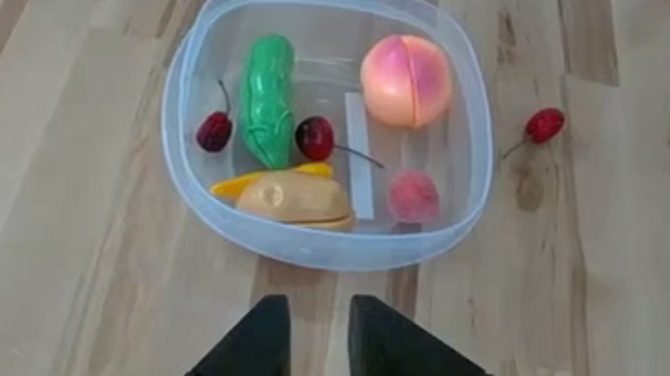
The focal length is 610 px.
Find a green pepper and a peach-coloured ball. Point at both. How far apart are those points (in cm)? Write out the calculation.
Green pepper: pixel (267, 121), depth ≈ 32.8 cm
Peach-coloured ball: pixel (406, 65), depth ≈ 33.8 cm
Gap across the image ≈ 8.4 cm
Depth gap = 33.8 - 32.8 = 1.0 cm
Straight-line distance = √(gap across the image² + depth gap²) = √(8.4² + 1.0²) = 8.5 cm
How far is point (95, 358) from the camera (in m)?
0.29
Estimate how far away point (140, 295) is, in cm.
30.9
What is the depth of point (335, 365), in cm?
30.6
